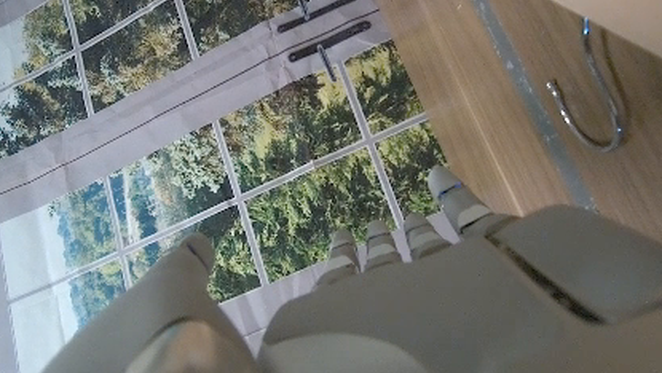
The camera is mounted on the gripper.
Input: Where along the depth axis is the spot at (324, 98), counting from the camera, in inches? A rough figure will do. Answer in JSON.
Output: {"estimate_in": 20}
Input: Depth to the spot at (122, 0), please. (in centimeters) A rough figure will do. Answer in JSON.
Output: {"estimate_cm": 58}
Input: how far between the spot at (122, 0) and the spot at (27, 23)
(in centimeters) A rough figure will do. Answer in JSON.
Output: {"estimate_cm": 20}
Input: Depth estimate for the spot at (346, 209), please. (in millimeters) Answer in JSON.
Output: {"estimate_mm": 486}
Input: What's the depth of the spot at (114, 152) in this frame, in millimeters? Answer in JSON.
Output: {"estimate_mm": 547}
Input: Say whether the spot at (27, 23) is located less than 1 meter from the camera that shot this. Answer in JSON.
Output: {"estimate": true}
